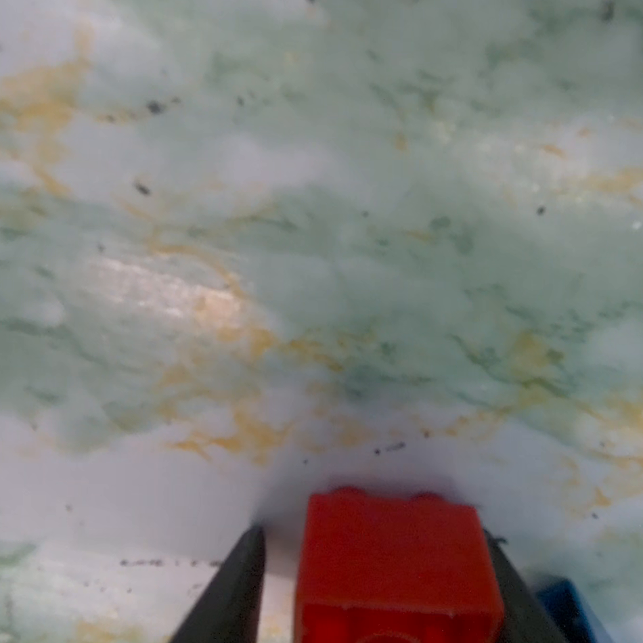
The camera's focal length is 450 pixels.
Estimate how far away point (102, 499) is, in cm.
9.3
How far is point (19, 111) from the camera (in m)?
0.07
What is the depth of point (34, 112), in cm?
6.6
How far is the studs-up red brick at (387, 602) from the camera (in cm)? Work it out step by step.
Real size: about 3.1 cm
Edge pixels: (296, 599), (503, 607)
Size in pixels = sqrt((503 - 296)^2 + (607 - 599)^2) = 207 px
Distance from the camera = focal length * real size / size in pixels = 450 * 3.1 / 207 = 6.7 cm
